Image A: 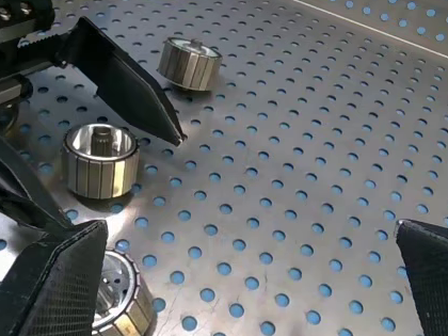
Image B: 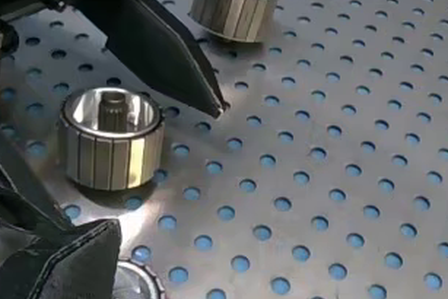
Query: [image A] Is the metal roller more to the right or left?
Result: left
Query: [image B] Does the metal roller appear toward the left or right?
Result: left
